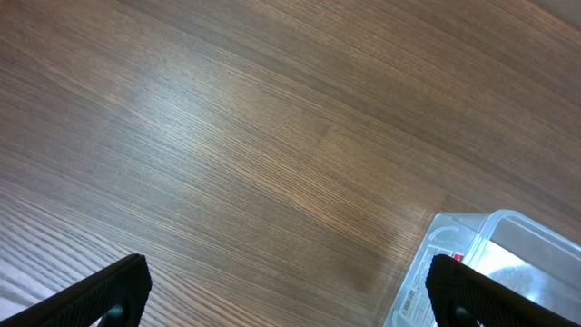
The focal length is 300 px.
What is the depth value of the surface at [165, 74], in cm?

32.8 centimetres

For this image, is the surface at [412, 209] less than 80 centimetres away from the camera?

Yes

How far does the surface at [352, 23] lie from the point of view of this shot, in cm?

35.7 centimetres

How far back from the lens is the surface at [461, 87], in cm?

36.5 centimetres

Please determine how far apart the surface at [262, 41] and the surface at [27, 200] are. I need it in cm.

30.3 centimetres

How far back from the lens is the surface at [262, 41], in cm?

34.3 centimetres

